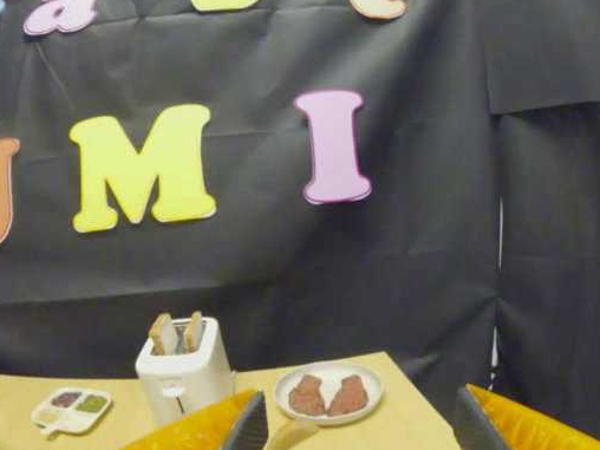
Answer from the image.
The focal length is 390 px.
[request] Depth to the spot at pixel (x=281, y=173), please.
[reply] approximately 88.5 cm
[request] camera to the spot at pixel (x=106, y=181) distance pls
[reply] approximately 82.4 cm
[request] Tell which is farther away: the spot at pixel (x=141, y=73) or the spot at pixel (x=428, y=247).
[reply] the spot at pixel (x=428, y=247)
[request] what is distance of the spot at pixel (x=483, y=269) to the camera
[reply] approximately 94.5 cm
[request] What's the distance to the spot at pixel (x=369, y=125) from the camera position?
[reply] approximately 91.1 cm
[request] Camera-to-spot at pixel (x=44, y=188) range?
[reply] approximately 77.8 cm
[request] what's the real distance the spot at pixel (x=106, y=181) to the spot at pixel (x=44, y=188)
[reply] approximately 17.9 cm
